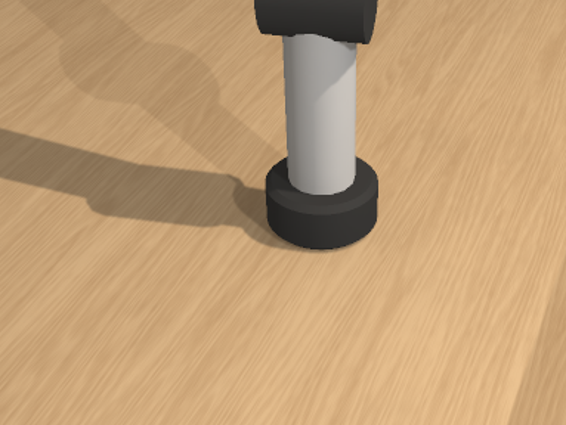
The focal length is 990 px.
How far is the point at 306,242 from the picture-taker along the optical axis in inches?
24.94

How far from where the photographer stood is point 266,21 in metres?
0.561

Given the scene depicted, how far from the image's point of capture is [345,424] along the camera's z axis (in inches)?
20.43

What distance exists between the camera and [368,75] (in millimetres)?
823

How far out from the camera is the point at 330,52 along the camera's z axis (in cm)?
57.0

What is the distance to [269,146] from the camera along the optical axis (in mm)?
740

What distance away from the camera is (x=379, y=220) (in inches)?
26.11

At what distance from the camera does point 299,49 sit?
57.3cm

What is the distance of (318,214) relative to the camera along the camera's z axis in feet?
2.029
